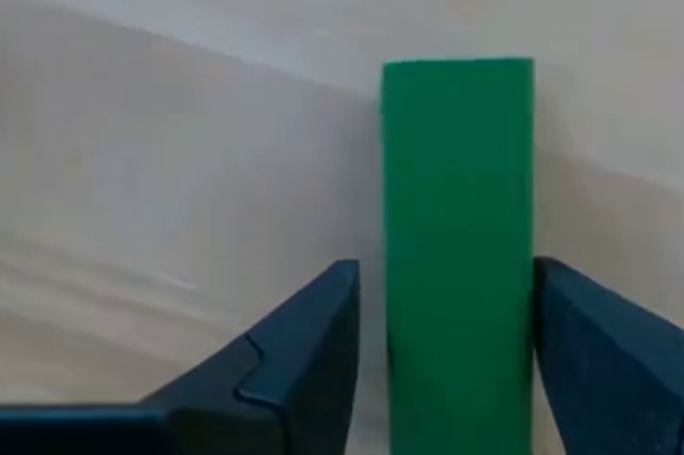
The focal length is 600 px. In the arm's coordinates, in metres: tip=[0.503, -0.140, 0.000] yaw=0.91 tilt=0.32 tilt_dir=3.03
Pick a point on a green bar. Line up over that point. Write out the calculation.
Green bar: at (457, 270)
Going straight down, the gripper lands at: (457, 281)
Error right in the image ≈ 0.001 m
Error up in the image ≈ 0.006 m
Image right, in the arm's axes = (cos(yaw), sin(yaw)) = (cos(0.91), sin(0.91)) = (0.614, 0.790)
Image up, in the arm's axes = (-sin(yaw), cos(yaw)) = (-0.790, 0.614)
Move = error right × image right + error up × image up = 0.001 × (0.614, 0.790) + 0.006 × (-0.790, 0.614) = (-0.004, 0.004) m
Goal = tip + move = (0.503, -0.140) + (-0.004, 0.004) = (0.499, -0.136) m
Length of the move = √((-0.004)² + 0.004²) = 0.006 m
Lined up already (within 0.02 m)? 0.006 < 0.02, so yes
